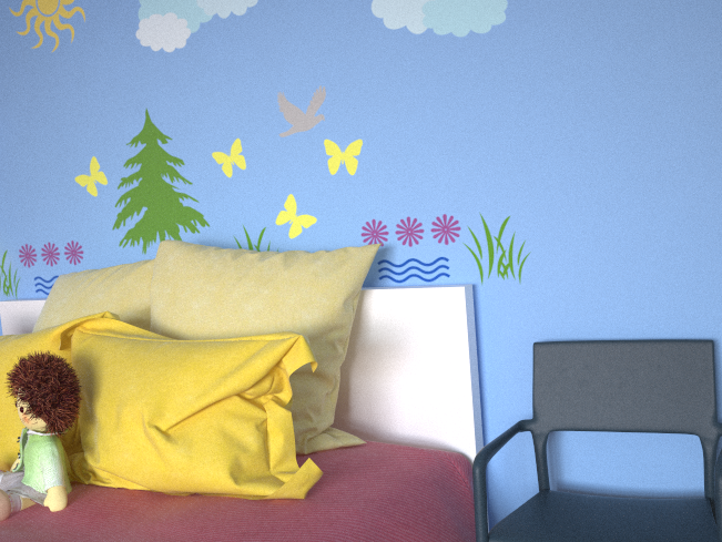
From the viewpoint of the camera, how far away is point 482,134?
235 centimetres

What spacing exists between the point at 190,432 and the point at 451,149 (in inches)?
37.0

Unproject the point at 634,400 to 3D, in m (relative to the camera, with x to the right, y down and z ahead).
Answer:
(0.60, 0.29, 2.18)

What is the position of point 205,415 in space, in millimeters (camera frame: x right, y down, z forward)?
(-315, 292, 1970)

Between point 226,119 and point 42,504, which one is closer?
point 42,504

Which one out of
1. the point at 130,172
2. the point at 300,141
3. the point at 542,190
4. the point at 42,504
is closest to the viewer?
the point at 42,504

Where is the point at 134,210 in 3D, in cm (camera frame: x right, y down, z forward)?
(-66, -18, 285)

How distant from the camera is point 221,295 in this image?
2.32 metres

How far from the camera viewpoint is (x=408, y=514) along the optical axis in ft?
6.59

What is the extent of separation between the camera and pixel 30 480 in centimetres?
198

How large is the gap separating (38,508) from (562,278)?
126cm

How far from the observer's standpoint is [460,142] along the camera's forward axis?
7.78ft

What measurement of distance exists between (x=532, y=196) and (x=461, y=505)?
731 millimetres

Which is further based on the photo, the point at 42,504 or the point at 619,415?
the point at 619,415

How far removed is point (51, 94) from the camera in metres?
2.94

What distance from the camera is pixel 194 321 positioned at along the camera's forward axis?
231 centimetres

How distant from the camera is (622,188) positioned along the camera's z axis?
2.21 m

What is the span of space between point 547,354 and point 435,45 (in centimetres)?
78

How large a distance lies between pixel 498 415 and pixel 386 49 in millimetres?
937

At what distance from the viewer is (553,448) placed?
235cm

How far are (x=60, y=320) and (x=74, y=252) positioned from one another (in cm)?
46

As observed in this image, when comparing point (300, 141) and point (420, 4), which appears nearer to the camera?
point (420, 4)

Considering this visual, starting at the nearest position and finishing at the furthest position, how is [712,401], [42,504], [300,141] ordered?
[42,504] < [712,401] < [300,141]
